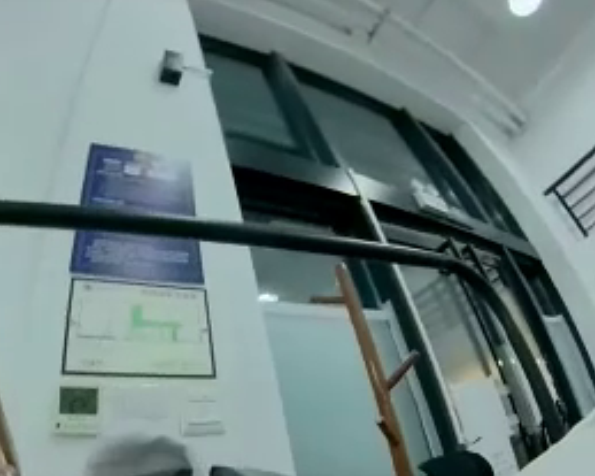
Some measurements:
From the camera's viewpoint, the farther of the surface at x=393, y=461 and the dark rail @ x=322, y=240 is the surface at x=393, y=461.
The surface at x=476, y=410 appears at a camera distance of 154.6 cm.
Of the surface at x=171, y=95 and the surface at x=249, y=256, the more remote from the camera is the surface at x=171, y=95.
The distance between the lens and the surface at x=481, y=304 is 212.8 cm.
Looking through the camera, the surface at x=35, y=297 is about 52.9 cm away.
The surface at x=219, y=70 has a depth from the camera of 276.5 cm.
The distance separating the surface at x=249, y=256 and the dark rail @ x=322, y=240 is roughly 49.7 cm.
